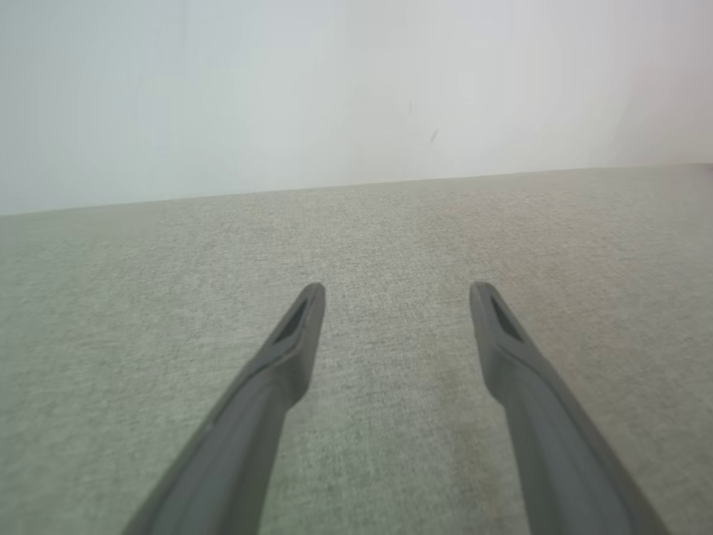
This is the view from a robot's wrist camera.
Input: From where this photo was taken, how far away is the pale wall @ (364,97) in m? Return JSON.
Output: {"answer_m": 0.461}
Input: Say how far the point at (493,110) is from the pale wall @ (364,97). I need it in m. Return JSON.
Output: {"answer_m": 0.184}
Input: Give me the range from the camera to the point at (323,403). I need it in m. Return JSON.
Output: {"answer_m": 0.122}
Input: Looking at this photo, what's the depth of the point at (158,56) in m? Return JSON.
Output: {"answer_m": 0.406}
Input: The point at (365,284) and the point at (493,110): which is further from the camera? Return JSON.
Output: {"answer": "point at (493,110)"}
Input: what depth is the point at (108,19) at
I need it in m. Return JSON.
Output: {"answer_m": 0.383}
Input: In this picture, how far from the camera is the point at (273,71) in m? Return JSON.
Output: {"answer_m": 0.431}
